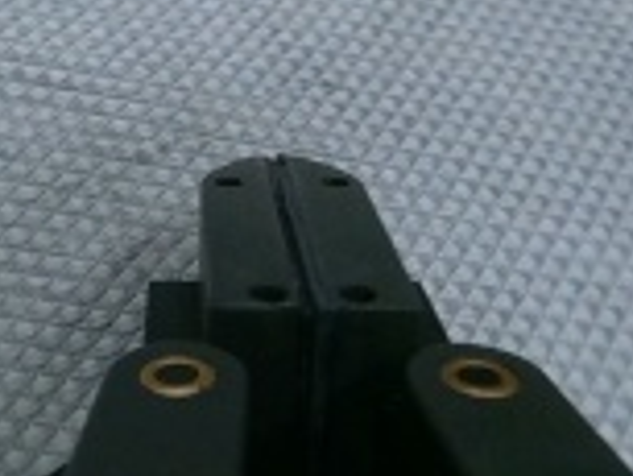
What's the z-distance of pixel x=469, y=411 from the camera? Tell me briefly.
The distance from the camera to pixel x=469, y=411 is 72 millimetres.
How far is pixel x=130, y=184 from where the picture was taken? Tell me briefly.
Seen from the camera, pixel x=130, y=184 lies at a depth of 144 millimetres.
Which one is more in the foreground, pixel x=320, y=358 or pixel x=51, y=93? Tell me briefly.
Of pixel x=320, y=358 and pixel x=51, y=93, the camera is closer to pixel x=320, y=358.
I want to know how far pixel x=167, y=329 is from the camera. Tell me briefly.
The depth of pixel x=167, y=329 is 90 millimetres.
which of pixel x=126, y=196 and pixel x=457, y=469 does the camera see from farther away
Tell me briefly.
Checking pixel x=126, y=196 against pixel x=457, y=469, the farther from the camera turns out to be pixel x=126, y=196.
